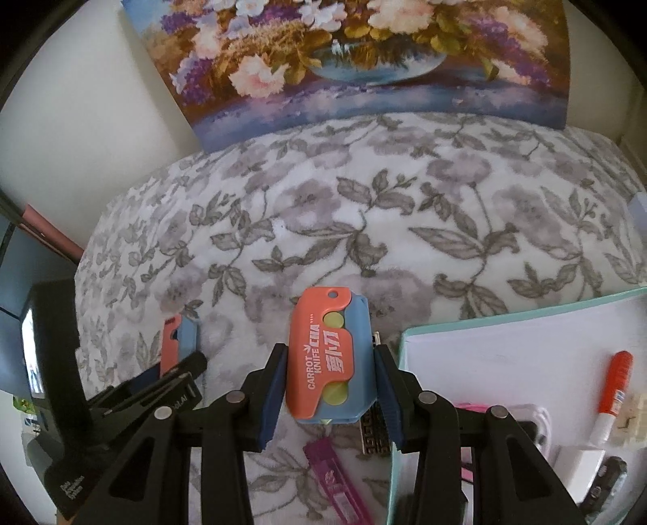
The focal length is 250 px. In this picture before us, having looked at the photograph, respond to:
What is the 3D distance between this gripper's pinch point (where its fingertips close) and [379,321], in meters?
0.06

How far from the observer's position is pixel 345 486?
124 mm

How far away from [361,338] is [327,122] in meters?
0.30

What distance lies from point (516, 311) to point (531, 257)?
0.166 feet

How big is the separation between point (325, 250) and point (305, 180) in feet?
0.31

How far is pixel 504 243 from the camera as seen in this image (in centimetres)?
16.3

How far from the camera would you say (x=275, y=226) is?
0.23 meters

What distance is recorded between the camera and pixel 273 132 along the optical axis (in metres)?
0.32

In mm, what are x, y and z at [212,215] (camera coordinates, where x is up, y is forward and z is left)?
(85, 275, 142)

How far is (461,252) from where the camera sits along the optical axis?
0.563 ft

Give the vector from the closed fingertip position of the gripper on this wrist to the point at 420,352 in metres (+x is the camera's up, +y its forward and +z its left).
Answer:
(-0.008, 0.022, -0.060)

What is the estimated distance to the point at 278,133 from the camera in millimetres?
314

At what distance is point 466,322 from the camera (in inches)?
5.04

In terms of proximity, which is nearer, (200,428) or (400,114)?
(200,428)

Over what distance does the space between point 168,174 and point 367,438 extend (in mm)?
536

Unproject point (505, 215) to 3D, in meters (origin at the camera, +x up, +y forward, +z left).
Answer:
(0.061, 0.172, -0.156)

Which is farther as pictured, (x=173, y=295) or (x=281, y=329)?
(x=173, y=295)

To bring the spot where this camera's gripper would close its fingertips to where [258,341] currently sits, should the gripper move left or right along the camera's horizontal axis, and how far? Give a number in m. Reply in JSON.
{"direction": "left", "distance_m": 0.058}

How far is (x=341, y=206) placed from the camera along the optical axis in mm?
221

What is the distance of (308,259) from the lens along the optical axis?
0.684 feet

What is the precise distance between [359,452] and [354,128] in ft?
1.10

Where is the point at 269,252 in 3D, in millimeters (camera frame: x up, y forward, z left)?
(29, 223, 53)

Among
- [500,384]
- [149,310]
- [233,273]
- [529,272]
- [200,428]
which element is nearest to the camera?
[200,428]

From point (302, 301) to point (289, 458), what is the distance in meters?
0.12

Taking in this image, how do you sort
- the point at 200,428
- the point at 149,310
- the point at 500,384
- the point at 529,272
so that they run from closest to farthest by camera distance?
the point at 200,428, the point at 500,384, the point at 529,272, the point at 149,310

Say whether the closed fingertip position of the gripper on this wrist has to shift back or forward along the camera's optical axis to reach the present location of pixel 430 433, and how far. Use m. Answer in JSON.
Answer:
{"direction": "back", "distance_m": 0.071}

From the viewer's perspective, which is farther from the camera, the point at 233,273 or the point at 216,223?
the point at 216,223
